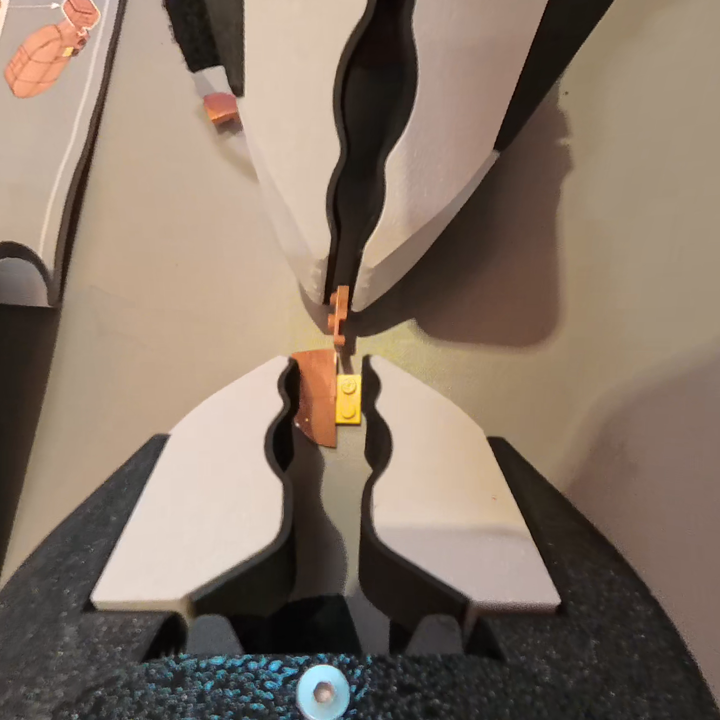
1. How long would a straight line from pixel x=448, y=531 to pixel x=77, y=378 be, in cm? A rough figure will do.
15
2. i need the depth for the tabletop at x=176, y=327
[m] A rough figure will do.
0.16
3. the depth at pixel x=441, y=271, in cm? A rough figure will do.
15
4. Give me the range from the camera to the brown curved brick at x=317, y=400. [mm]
145
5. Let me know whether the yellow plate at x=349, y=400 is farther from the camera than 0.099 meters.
Yep
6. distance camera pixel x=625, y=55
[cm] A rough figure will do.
17
